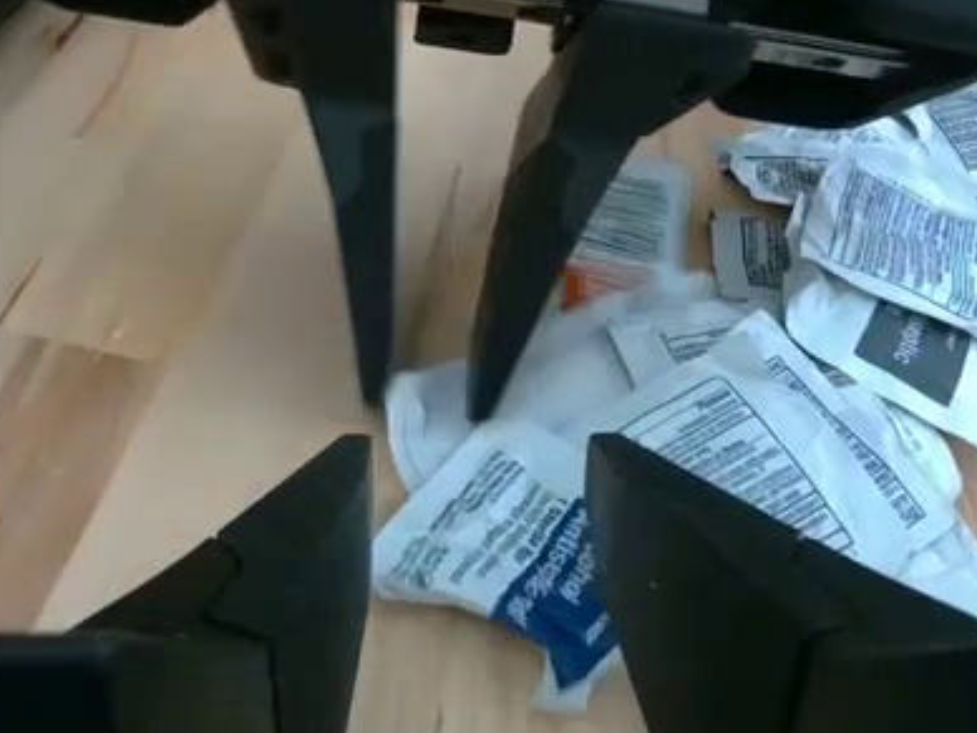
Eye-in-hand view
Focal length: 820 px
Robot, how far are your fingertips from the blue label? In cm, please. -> 3.4 cm
